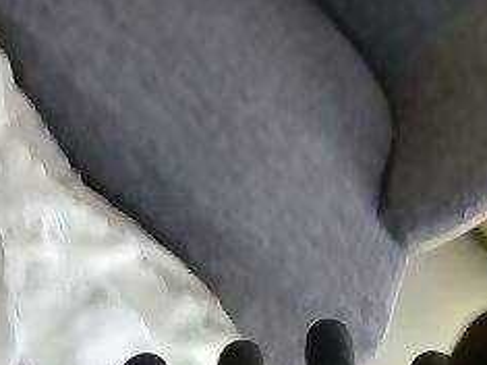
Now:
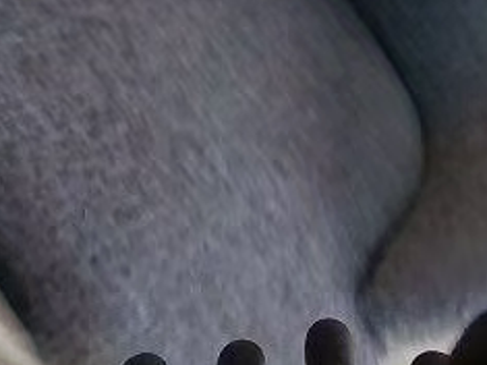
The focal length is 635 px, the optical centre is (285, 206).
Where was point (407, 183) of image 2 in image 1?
[388, 133]
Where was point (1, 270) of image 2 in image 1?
[154, 230]
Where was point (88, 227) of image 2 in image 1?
[216, 188]
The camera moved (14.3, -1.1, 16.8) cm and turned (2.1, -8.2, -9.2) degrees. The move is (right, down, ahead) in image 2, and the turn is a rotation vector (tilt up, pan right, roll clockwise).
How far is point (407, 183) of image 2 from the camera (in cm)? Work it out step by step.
Same point in image 1: (388, 133)
Lens distortion: small
With the camera's turn undone = (388, 133) rotated by (-2.1, 8.2, 9.2) degrees = (492, 180)
Parallax in x = 492 - 407 = 85 px
Pixels from centre = 492 - 285 = 207 px
Depth = (focal length · move right - pixels from centre · move ahead) / parallax = (635 · 14.3 - 207 · 16.8) / 85 = (9080.5 - 3477.6) / 85 = 5602.9 / 85 = 65.9 cm
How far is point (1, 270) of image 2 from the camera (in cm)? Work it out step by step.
Same point in image 1: (154, 230)
Lens distortion: small
With the camera's turn undone = (154, 230) rotated by (-2.1, 8.2, 9.2) degrees = (242, 239)
Parallax in x = 242 - 1 = 241 px
Pixels from centre = 242 - 285 = -43 px
Depth = (focal length · move right - pixels from centre · move ahead) / parallax = (635 · 14.3 - (-43) · 16.8) / 241 = (9080.5 - (-722.4)) / 241 = 9802.9 / 241 = 40.7 cm
